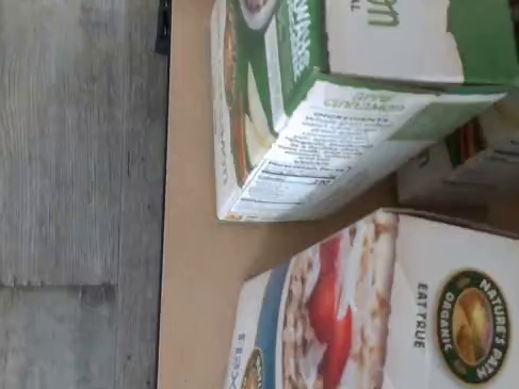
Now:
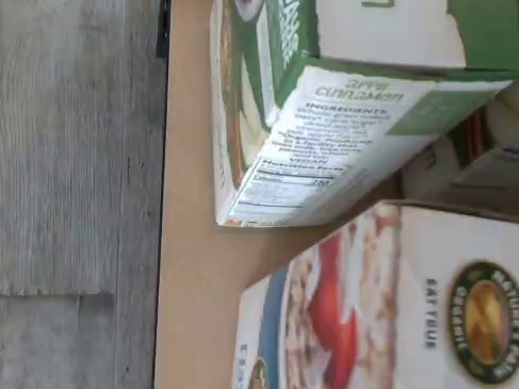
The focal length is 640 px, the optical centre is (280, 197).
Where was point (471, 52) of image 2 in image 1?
[469, 68]
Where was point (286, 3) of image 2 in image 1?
[297, 20]
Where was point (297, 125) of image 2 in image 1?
[304, 131]
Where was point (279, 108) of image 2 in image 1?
[288, 116]
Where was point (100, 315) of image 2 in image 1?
[102, 306]
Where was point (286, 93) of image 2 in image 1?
[295, 103]
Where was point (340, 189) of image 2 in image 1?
[339, 187]
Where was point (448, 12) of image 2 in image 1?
[447, 30]
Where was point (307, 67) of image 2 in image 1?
[317, 82]
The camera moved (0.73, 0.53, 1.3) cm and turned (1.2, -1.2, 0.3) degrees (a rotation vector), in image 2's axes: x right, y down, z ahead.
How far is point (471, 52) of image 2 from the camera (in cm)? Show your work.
Same point in image 1: (469, 68)
Lens distortion: small
With the camera's turn undone = (469, 68) rotated by (-1.2, 1.2, -0.3) degrees = (482, 80)
Parallax in y = 80 - 52 = 28 px
Pixels from centre = 80 - 197 = -117 px
Depth = (focal length * move down - pixels from centre * move ahead) / parallax = (640 * 0.53 - (-117) * 1.3) / 28 = (339.2 - (-152.1)) / 28 = 491.3 / 28 = 17.5 cm
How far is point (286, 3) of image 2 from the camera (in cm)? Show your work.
Same point in image 1: (297, 20)
Lens distortion: small
With the camera's turn undone = (297, 20) rotated by (-1.2, 1.2, -0.3) degrees = (309, 34)
Parallax in y = 34 - 3 = 31 px
Pixels from centre = 34 - 197 = -163 px
Depth = (focal length * move down - pixels from centre * move ahead) / parallax = (640 * 0.53 - (-163) * 1.3) / 31 = (339.2 - (-211.9)) / 31 = 551.1 / 31 = 17.8 cm
